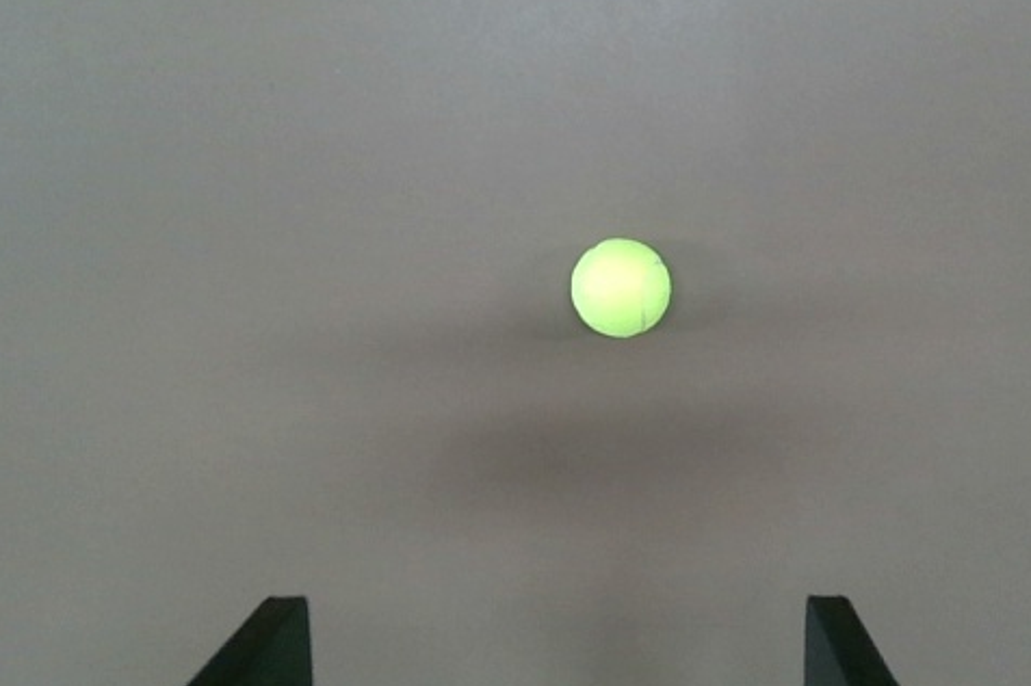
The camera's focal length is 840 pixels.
the tennis ball near (x=622, y=288) grip opening (cm)	6
